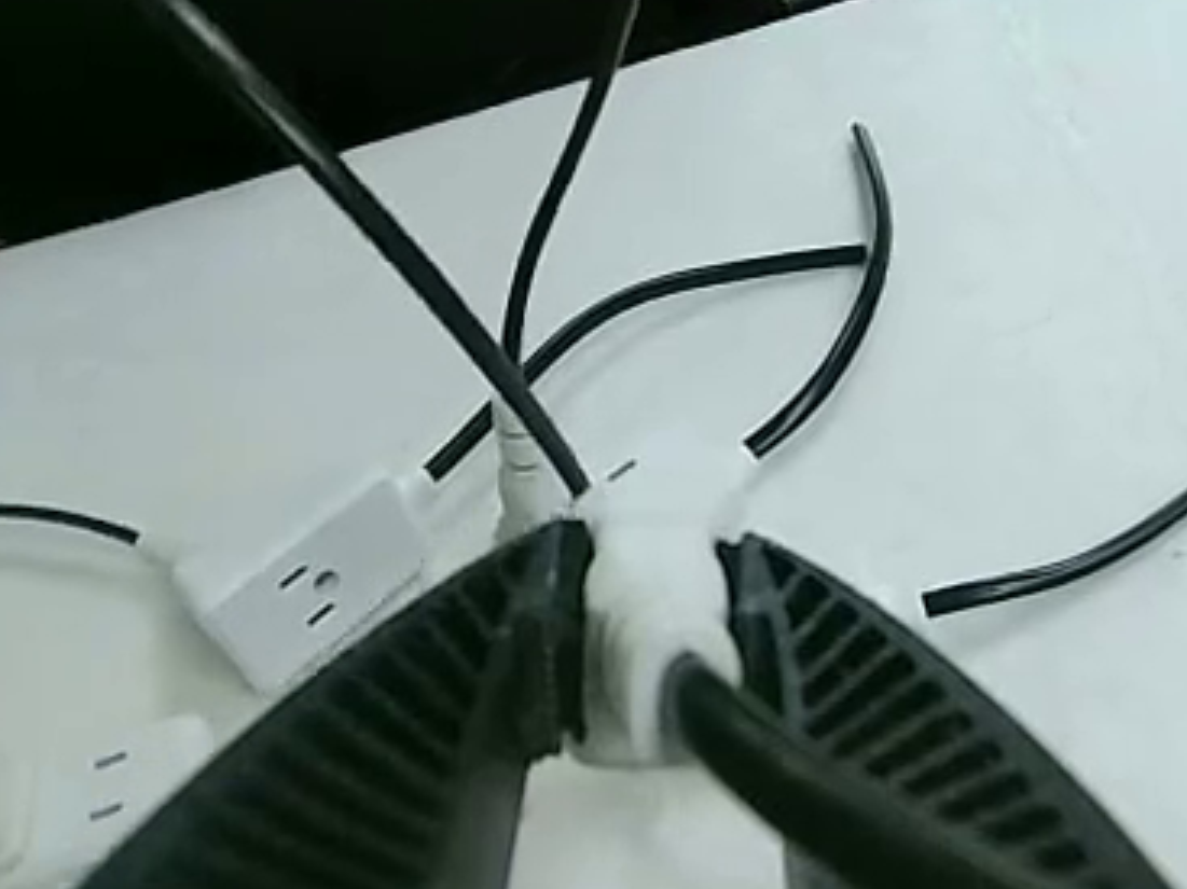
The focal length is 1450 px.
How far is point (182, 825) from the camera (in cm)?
9.2
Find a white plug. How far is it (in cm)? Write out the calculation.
Location: (286, 599)
Endpoints: (209, 632), (426, 546)
Size in the image = sqrt((426 - 209)^2 + (632 - 546)^2) = 233 px
True size: about 4.6 cm
Distance = focal length * true size / size in the image = 1450 * 4.6 / 233 = 28.6 cm
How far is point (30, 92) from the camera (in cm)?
58.3
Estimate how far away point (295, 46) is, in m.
0.572
